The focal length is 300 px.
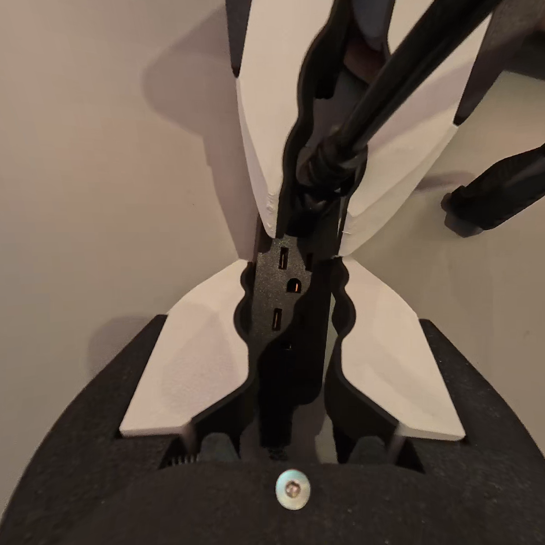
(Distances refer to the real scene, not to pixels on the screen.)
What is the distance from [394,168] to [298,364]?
0.305 feet

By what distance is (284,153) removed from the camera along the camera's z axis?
103 millimetres

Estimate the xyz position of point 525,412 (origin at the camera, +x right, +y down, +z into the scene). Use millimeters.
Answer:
(171, 94, 181)

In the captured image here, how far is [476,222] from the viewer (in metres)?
0.168

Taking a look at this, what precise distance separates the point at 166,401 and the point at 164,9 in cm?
19.1

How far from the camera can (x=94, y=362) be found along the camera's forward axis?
0.485 ft

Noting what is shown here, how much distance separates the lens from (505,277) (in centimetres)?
18.4

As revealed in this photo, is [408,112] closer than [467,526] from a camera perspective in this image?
No

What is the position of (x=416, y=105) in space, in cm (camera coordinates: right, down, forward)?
(4.4, -5.1, 8.8)

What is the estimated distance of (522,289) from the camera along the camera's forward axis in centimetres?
18.5

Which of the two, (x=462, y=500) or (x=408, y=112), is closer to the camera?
(x=462, y=500)

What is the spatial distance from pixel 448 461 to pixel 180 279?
13.4 centimetres

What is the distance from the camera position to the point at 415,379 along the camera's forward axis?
70 millimetres

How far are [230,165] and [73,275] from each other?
0.094 metres

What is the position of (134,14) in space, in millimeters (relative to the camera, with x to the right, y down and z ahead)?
(-68, -128, 159)

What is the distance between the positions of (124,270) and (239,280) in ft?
0.238

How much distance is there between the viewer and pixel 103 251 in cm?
15.1

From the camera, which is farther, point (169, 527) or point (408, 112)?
point (408, 112)

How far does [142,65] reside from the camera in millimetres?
159

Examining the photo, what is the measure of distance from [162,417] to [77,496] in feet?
0.057

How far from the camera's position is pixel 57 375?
0.477ft
